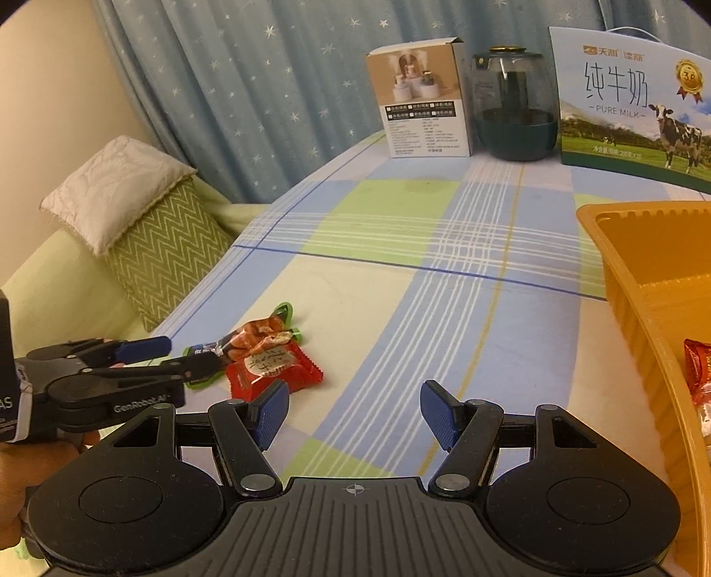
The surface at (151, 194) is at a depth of 84.8 centimeters.
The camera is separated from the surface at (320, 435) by 21.1 centimeters.
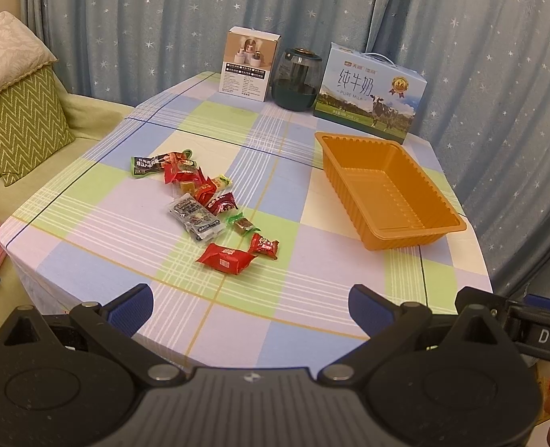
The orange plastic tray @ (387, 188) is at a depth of 59.4 centimeters.
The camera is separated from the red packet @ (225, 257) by 35.1 centimeters.
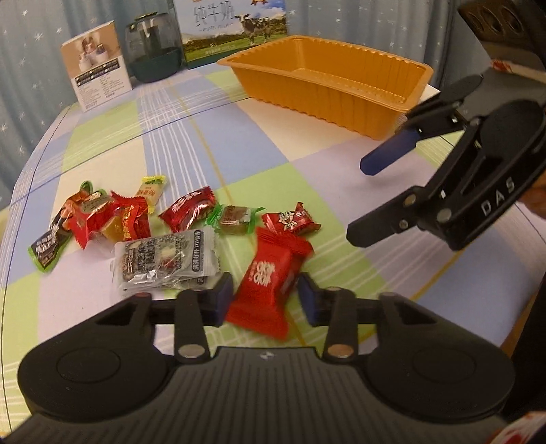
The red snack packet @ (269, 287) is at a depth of 14.4 centimeters.
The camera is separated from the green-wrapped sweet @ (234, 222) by 19.4 centimeters.
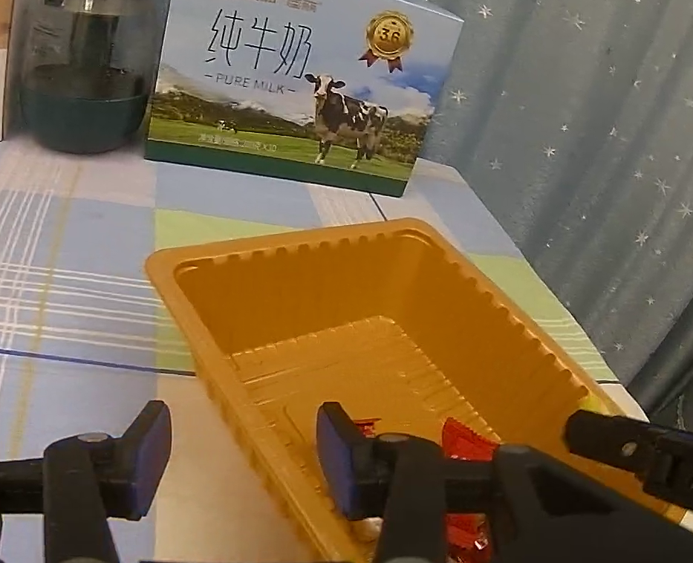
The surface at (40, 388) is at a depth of 25.9 centimeters.
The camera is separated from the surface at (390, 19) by 47.5 centimeters.
